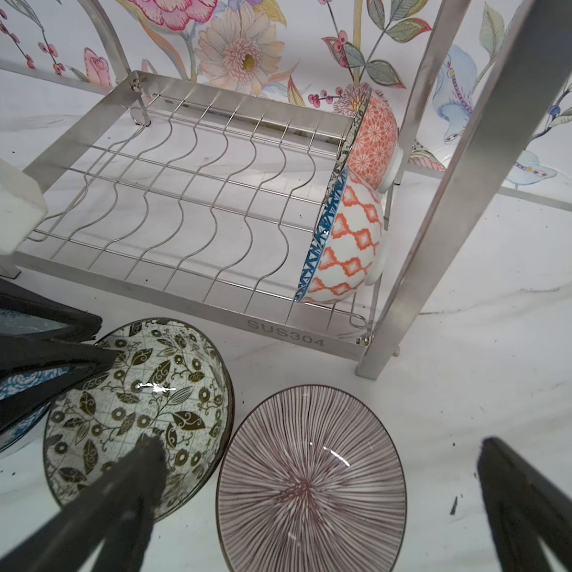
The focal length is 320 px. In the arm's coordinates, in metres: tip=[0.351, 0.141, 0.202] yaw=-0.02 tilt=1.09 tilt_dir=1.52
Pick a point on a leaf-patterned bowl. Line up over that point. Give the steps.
Leaf-patterned bowl: at (163, 393)
Going straight down, the gripper lands at: (300, 491)
Error right in the picture ~ -0.111 m
Error up in the picture ~ 0.063 m
Picture right, in the arm's axes = (cos(yaw), sin(yaw)) = (cos(-0.02), sin(-0.02)) = (1.000, -0.020)
Picture up, in the arm's axes = (-sin(yaw), cos(yaw)) = (0.020, 1.000)
Move = error right * picture right + error up * picture up = -0.111 * (1.000, -0.020) + 0.063 * (0.020, 1.000) = (-0.110, 0.065) m
Goal = tip + move = (0.351, 0.141) + (-0.110, 0.065) = (0.241, 0.206) m
Distance to move = sqrt((-0.110)**2 + 0.065**2) = 0.128 m
Lined up before moving (within 0.02 m)? 0.128 >= 0.02, so no
